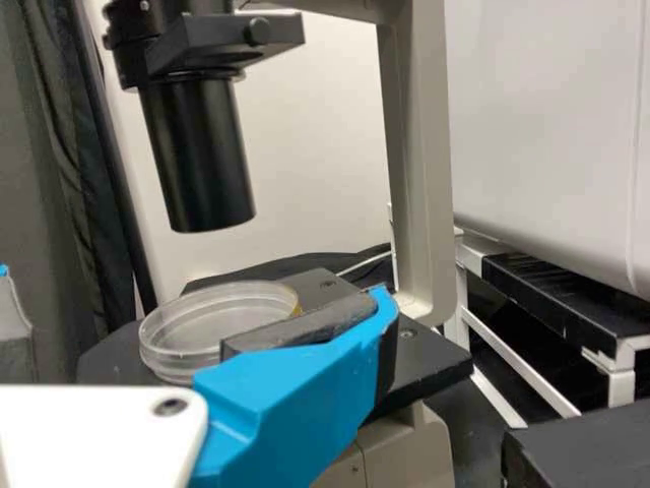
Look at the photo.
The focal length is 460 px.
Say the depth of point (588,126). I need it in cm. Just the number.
28.3
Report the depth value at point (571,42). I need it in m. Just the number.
0.286
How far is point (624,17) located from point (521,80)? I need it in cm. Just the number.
9.7
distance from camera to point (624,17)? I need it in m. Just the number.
0.245
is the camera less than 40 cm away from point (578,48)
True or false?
True
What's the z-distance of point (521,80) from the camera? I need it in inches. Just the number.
13.4
